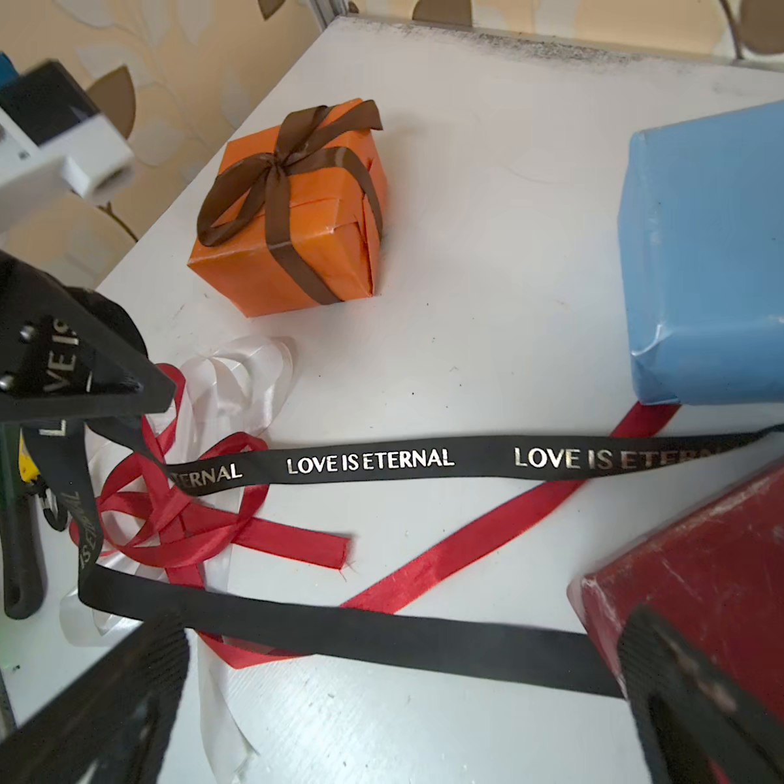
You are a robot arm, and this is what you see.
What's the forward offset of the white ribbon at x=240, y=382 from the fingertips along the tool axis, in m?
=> 0.279
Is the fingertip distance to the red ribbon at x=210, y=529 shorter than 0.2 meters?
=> no
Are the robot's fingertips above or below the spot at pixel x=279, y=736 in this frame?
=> above
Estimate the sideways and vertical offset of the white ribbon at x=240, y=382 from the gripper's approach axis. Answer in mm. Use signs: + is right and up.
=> [-139, -82]
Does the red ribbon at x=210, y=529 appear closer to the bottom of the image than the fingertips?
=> no
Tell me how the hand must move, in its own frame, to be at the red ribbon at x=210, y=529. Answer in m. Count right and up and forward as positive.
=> [-0.144, -0.153, 0.189]
